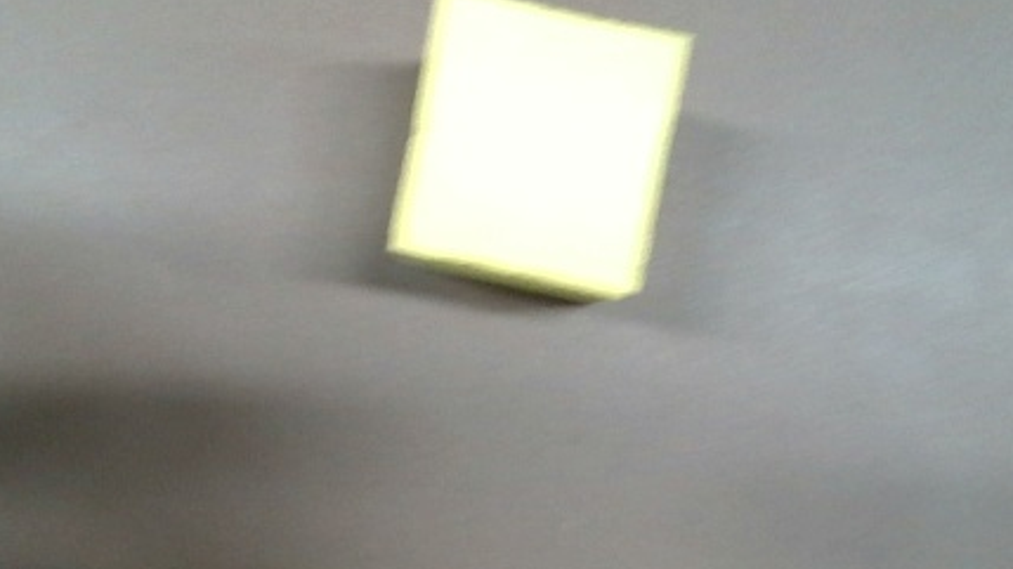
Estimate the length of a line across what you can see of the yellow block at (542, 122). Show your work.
Physical size ≈ 6.7 cm
Opposite edges: (509, 285), (565, 10)
Size in pixels = √((565 - 509)² + (285 - 10)²) = 281 px
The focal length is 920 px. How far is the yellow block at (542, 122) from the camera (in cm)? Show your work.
Depth = focal length × physical size / size in pixels = 920 × 6.7 / 281 = 21.9 cm
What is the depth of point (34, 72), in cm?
26.9
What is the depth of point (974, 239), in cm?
28.4
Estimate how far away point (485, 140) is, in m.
0.221
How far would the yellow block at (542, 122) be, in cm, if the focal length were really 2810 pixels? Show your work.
Depth = focal length × physical size / size in pixels = 2810 × 6.7 / 281 = 67.0 cm
